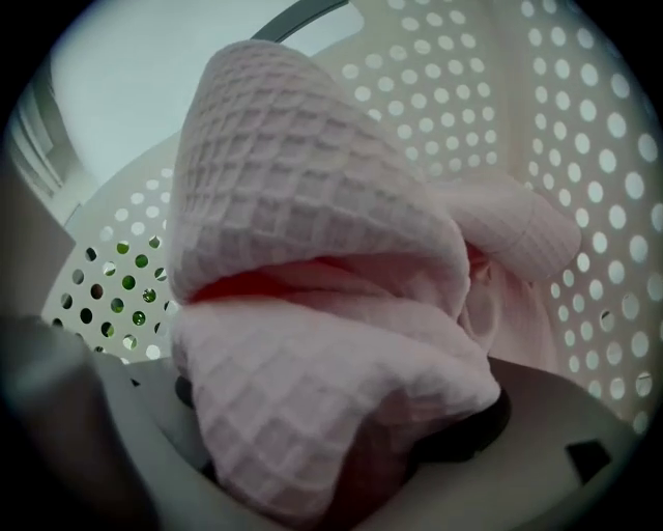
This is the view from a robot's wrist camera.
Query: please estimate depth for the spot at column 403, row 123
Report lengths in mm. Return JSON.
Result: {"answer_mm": 231}
